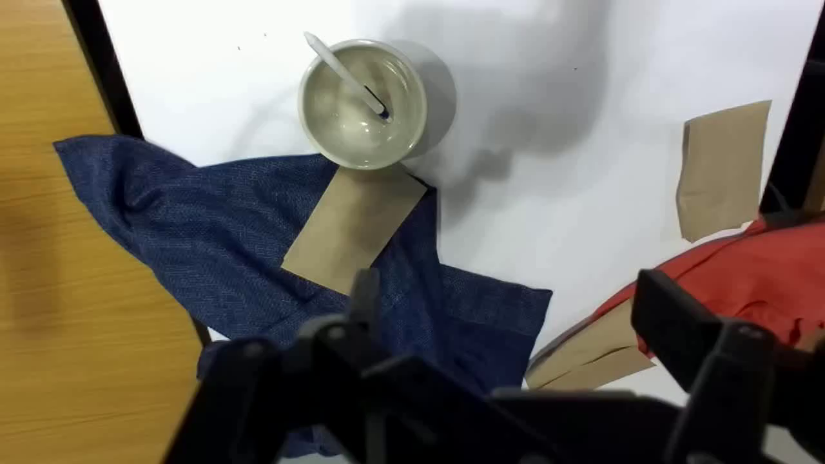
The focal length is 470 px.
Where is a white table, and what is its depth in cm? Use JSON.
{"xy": [631, 206], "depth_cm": 61.5}
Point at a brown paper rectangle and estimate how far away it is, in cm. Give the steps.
Pixel: (354, 222)
Opposite edges: (319, 200), (383, 247)
Size in the image = sqrt((383 - 319)^2 + (247 - 200)^2) = 79 px
Actual size: about 9.7 cm
Depth = focal length * actual size / size in the image = 470 * 9.7 / 79 = 57.7 cm
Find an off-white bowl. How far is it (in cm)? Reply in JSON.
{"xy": [351, 136], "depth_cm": 53.7}
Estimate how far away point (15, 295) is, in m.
0.613
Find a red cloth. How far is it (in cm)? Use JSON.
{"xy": [747, 287], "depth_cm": 62.0}
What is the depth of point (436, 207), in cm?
58.9
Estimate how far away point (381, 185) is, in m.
0.566
